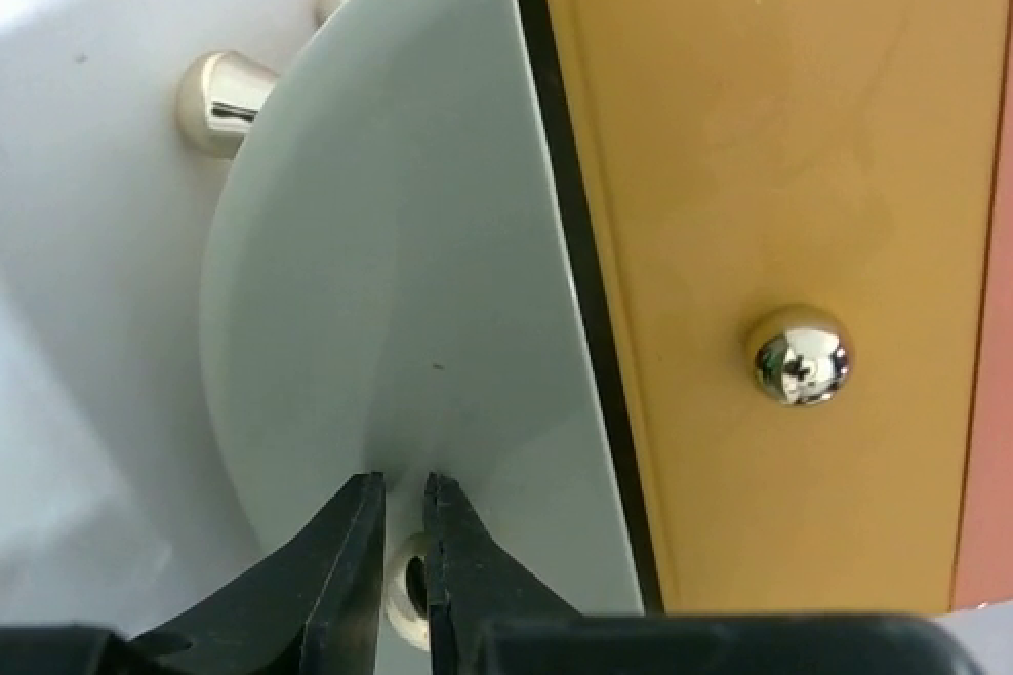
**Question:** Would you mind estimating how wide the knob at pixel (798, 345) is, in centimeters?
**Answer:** 2.0

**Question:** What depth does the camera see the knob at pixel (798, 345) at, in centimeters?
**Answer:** 17.6

